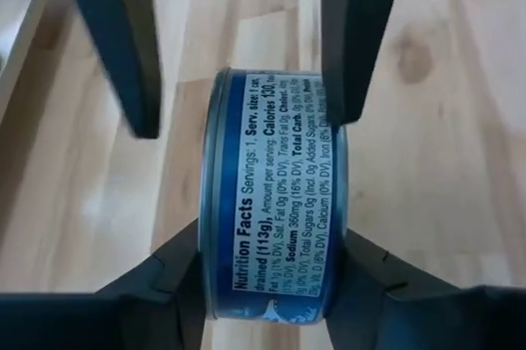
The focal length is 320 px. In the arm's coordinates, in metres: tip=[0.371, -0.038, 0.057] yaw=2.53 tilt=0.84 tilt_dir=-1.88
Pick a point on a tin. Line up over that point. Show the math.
Tin: pixel (270, 199)
Going straight down, the gripper lands at: (262, 229)
Offset right in the image: about 0.011 m
Offset up in the image: about -0.004 m
Image right, in the arm's axes = (cos(yaw), sin(yaw)) = (cos(2.53), sin(2.53)) = (-0.819, 0.574)
Image up, in the arm's axes = (-sin(yaw), cos(yaw)) = (-0.574, -0.819)
Move = offset right * image right + offset up * image up = 0.011 * (-0.819, 0.574) + (-0.004) * (-0.574, -0.819) = (-0.007, 0.010) m
Target = tip + move = (0.371, -0.038) + (-0.007, 0.010) = (0.364, -0.028) m
Distance to move = sqrt((-0.007)^2 + 0.010^2) = 0.012 m
Lined up before the move (within 0.02 m)? 0.012 < 0.02, so yes
